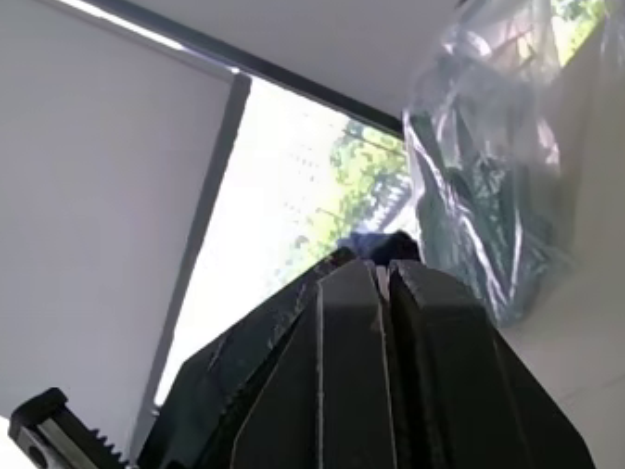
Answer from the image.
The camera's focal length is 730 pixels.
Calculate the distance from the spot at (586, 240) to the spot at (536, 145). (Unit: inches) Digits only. 3.8
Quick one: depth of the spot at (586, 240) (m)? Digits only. 0.476
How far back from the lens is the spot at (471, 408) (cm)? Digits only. 6.5
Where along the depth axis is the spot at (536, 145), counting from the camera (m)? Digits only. 0.542
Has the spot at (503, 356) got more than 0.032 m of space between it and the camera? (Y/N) Y
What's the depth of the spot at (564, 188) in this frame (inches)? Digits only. 20.5
